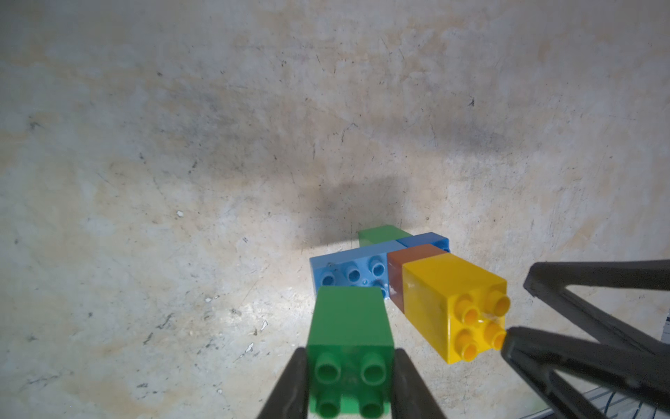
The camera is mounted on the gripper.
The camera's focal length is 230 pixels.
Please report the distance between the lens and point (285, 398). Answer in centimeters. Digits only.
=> 6.6
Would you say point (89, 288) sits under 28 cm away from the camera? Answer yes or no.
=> yes
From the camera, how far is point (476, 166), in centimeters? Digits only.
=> 22.4
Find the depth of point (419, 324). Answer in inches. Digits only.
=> 4.6
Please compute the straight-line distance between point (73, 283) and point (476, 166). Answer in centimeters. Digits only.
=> 32.6
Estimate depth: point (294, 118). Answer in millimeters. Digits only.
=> 172
